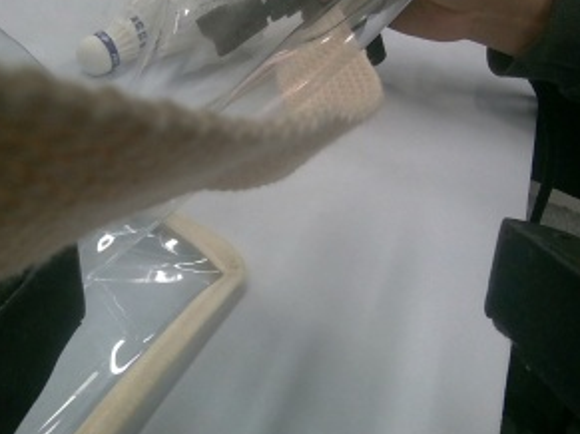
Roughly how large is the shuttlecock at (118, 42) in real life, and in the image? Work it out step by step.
Real size ≈ 5.0 cm
Endpoints: (78, 63), (146, 29)
Size in pixels = √((146 - 78)² + (63 - 29)²) = 76 px
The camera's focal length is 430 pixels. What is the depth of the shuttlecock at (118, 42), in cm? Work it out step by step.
Distance = focal length · real size / size in pixels = 430 · 5.0 / 76 = 28.3 cm
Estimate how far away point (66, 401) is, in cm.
13.5
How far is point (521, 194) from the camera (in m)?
0.270
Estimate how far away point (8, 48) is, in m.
0.287
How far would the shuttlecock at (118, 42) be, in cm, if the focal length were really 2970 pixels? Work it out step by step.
Distance = focal length · real size / size in pixels = 2970 · 5.0 / 76 = 195.4 cm
